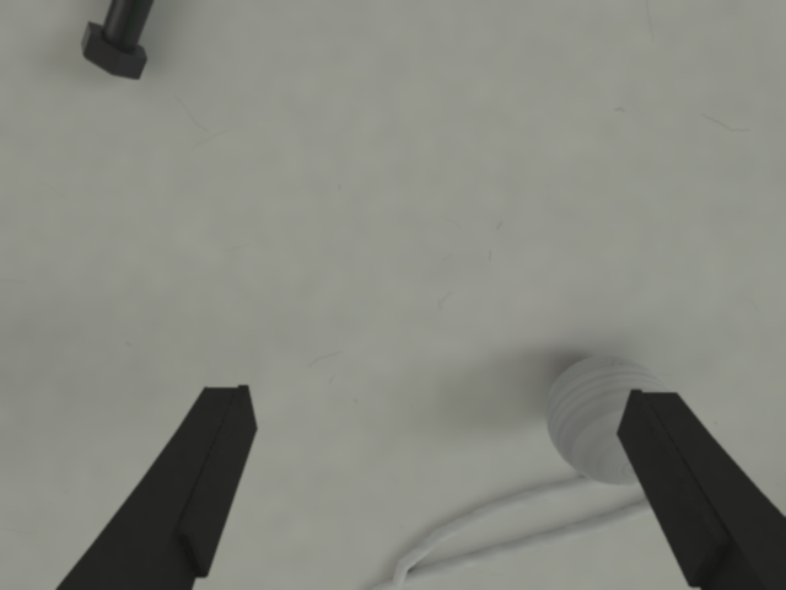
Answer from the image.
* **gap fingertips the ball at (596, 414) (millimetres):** 71
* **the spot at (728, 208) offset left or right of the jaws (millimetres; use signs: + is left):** -92
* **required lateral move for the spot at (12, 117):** left
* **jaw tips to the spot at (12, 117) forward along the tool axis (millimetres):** 59
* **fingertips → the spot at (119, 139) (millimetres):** 113
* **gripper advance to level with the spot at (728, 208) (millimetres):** 68
